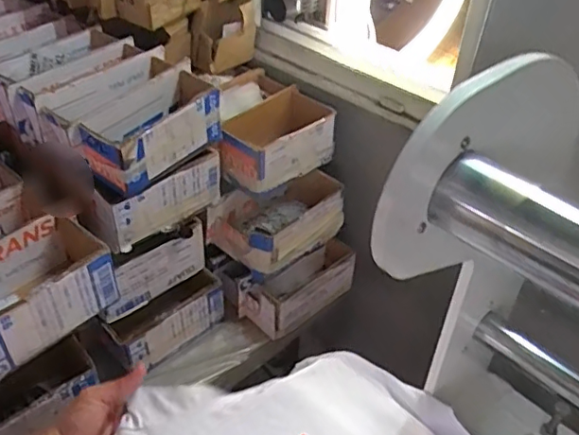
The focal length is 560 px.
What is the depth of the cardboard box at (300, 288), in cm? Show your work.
Opposite edges: (243, 316), (354, 252)
True span ≈ 18.0 cm
Span in pixels = √((354 - 243)² + (316 - 252)²) = 128 px
Distance = focal length · true span / span in pixels = 560 · 18.0 / 128 = 78.8 cm
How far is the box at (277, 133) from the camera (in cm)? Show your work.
Opposite edges: (221, 167), (335, 111)
True span ≈ 17.5 cm
Span in pixels = √((335 - 221)² + (167 - 111)²) = 127 px
Distance = focal length · true span / span in pixels = 560 · 17.5 / 127 = 77.2 cm
